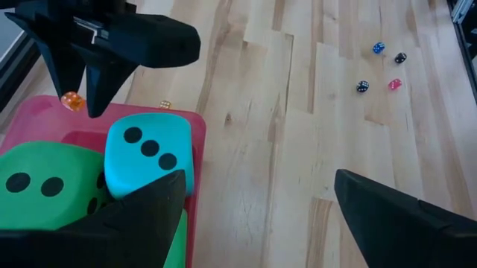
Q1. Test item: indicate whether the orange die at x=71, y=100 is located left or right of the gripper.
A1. Left

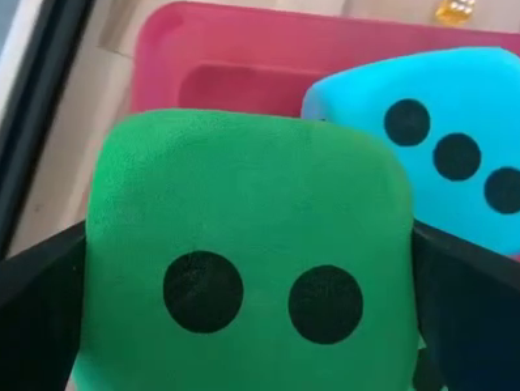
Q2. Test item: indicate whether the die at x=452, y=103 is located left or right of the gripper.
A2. Right

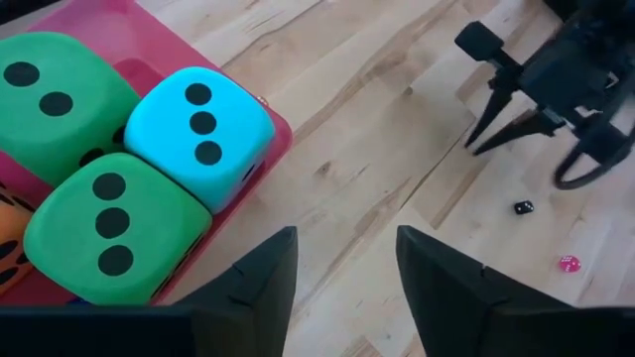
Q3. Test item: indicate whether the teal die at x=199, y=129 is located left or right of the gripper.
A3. Left

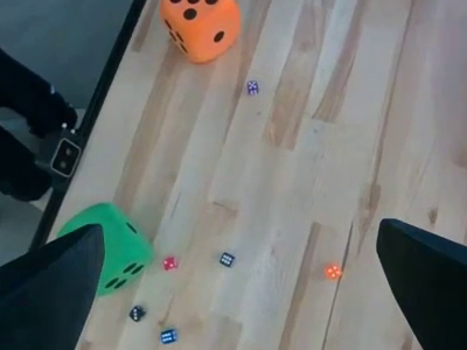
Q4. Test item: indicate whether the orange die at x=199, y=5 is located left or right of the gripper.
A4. Left

